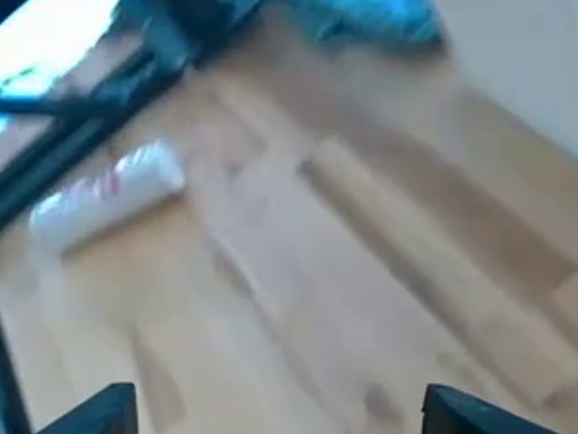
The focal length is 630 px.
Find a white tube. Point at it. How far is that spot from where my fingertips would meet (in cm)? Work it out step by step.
Where the fingertips would meet: pixel (287, 406), depth ≈ 10.9 cm
White tube: pixel (106, 195), depth ≈ 58.5 cm
Ahead = object depth - fingertip depth = 58.5 - 10.9 = 47.6 cm
Right of the fingertips ≈ -12.2 cm
Down from the fingertips ≈ -11.5 cm
Straight-line distance = sqrt(ahead^2 + right^2 + down^2) = sqrt(47.6^2 + (-12.2)^2 + (-11.5)^2) = 50.5 cm
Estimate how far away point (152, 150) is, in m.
0.57
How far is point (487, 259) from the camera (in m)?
0.42
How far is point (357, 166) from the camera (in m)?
0.51
